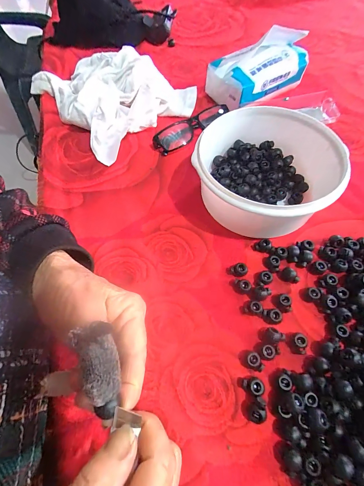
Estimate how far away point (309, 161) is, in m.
0.257
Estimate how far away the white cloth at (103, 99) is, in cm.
42.2
